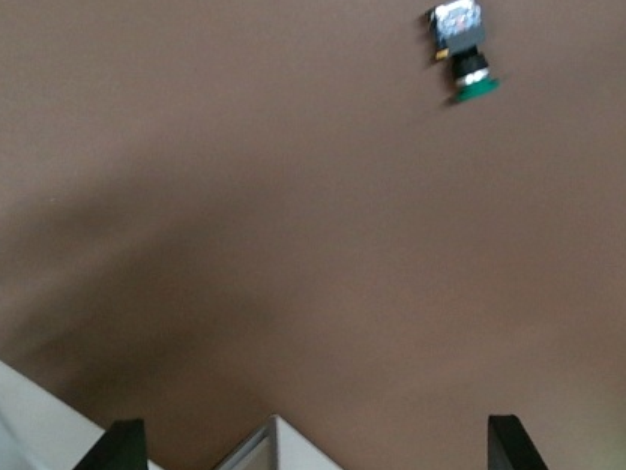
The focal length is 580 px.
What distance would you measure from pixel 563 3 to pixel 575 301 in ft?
0.910

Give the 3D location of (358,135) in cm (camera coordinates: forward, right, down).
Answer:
(49.3, 3.9, -8.5)

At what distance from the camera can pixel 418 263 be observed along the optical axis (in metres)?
0.530

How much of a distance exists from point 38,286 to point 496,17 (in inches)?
17.69

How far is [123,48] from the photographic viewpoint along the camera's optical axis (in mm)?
462

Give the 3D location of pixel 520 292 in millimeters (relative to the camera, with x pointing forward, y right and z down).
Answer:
(545, 199, 55)

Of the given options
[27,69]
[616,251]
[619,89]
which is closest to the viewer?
[27,69]

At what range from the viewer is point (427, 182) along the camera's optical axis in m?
0.508

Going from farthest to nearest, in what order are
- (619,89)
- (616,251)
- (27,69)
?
1. (616,251)
2. (619,89)
3. (27,69)

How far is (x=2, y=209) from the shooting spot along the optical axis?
49.2 cm

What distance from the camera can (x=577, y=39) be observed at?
479mm

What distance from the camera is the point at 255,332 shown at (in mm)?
539

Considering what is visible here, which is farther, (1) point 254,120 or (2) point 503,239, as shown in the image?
(2) point 503,239

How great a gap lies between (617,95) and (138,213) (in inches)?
16.99

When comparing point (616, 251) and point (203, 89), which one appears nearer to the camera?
point (203, 89)

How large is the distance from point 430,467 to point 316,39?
0.434 m

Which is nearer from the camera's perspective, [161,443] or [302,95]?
[302,95]

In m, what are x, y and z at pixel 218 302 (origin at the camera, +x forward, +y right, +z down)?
(0.528, -0.083, 0.060)

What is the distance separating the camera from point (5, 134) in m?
0.475

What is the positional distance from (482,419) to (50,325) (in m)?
0.419

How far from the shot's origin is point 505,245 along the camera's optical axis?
53.0cm

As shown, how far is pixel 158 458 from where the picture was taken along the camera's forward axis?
56.7 cm

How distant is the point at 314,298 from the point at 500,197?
0.631 feet
